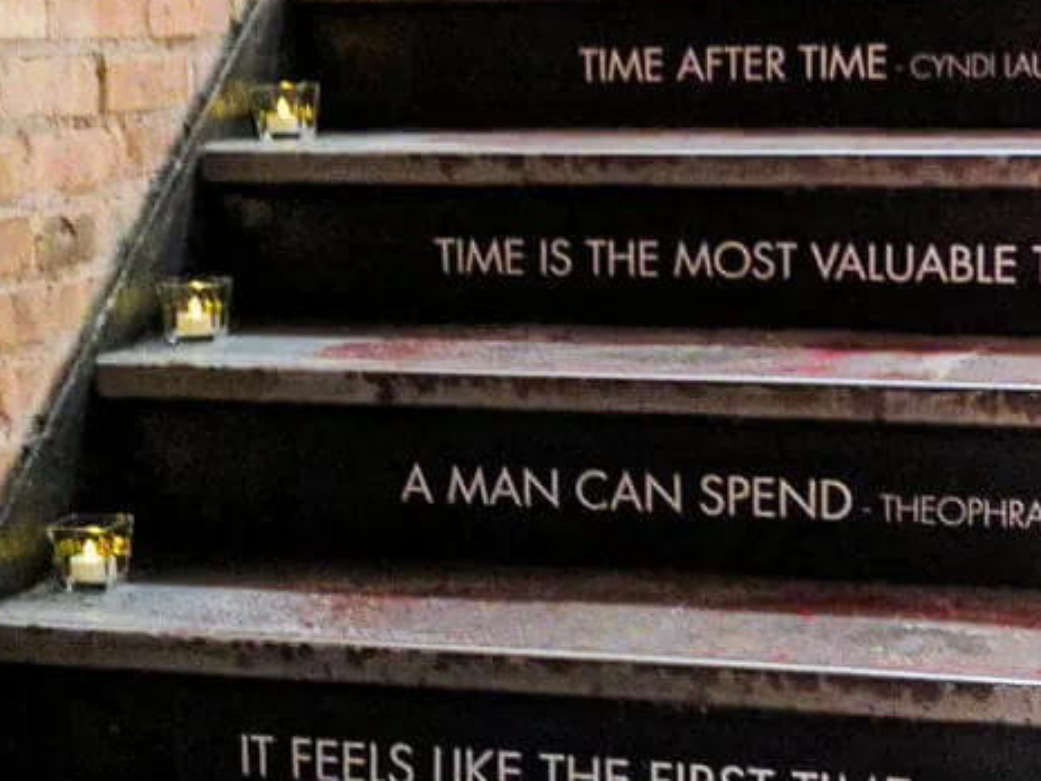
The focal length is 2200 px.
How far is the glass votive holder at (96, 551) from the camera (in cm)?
214.6
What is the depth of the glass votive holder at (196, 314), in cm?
238.5
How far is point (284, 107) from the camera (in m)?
2.58
